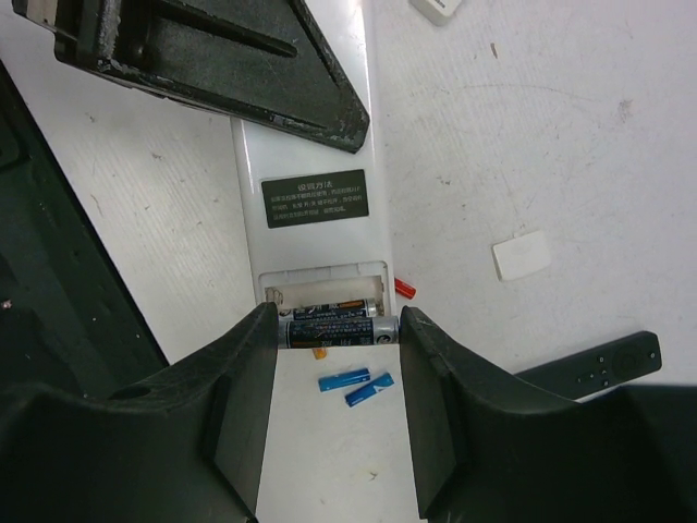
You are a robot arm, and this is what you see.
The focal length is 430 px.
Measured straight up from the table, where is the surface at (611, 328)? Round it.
0 inches.
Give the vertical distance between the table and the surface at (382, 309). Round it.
7 inches.
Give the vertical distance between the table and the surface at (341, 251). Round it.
7 inches.
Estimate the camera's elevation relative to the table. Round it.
14 inches.
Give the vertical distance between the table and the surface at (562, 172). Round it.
0 inches.
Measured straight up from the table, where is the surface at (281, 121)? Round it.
8 inches.
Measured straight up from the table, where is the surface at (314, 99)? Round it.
8 inches.
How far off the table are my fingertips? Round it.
8 inches.
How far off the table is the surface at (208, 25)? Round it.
8 inches.
